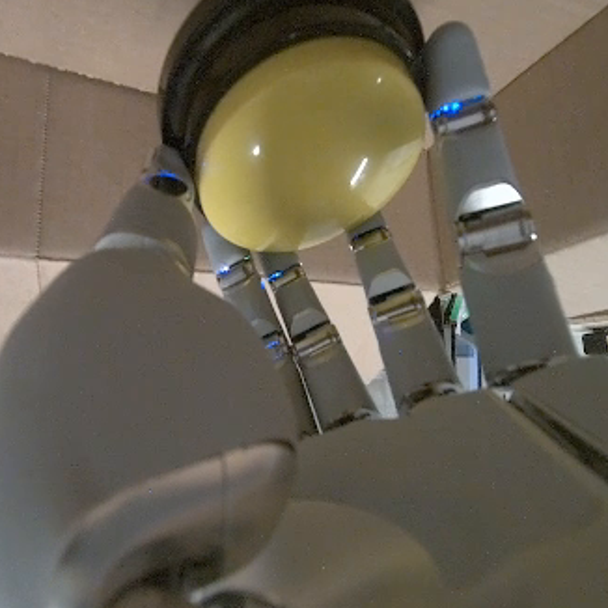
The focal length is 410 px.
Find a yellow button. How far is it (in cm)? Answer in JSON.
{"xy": [310, 144], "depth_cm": 11.1}
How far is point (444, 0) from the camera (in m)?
0.187
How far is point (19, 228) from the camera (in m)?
0.192
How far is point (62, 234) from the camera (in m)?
0.197
